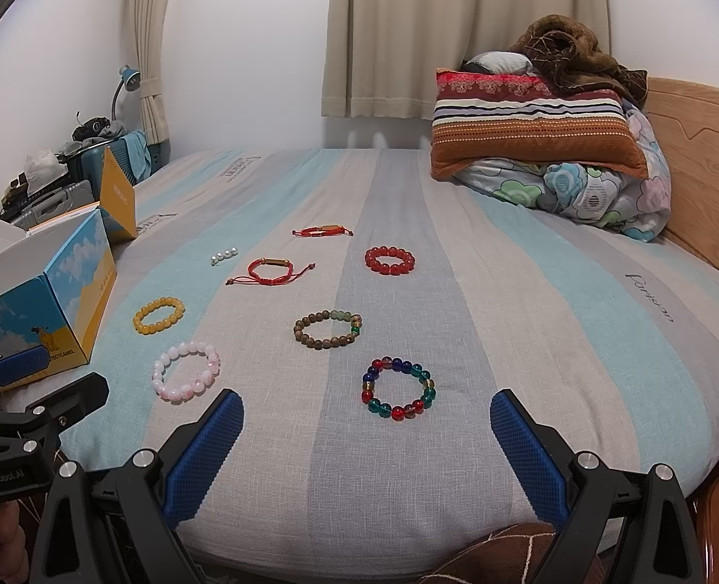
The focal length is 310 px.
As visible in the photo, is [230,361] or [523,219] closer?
[230,361]

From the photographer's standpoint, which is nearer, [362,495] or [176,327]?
[362,495]

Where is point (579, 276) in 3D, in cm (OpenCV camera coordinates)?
(34.2, -2.9, 40.1)

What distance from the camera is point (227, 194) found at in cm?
80.7

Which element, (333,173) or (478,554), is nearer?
(478,554)

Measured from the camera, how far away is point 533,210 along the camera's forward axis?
756 millimetres

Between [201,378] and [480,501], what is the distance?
0.244 meters

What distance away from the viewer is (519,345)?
28.4 centimetres

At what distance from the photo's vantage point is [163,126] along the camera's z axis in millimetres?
1116

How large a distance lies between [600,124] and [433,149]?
1.694 ft

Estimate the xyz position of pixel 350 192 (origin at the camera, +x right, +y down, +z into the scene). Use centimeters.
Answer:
(-2.5, -25.6, 77.5)

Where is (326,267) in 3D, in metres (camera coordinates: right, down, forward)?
(-0.043, -0.033, 0.408)

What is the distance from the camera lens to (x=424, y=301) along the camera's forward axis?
34.8cm

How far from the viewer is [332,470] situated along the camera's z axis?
18.6 cm

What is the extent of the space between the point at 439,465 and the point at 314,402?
4.17 inches

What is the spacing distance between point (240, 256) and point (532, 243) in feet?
1.644

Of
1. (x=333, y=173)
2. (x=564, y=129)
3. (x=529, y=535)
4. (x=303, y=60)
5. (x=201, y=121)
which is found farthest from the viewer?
(x=201, y=121)

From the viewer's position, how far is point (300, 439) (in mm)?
203

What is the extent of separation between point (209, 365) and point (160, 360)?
0.055m

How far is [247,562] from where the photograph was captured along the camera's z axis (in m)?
0.145

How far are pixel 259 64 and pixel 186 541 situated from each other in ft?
4.938

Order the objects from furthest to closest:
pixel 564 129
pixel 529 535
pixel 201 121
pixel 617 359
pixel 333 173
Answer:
pixel 201 121 → pixel 333 173 → pixel 564 129 → pixel 617 359 → pixel 529 535

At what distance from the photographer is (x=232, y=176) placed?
979 mm
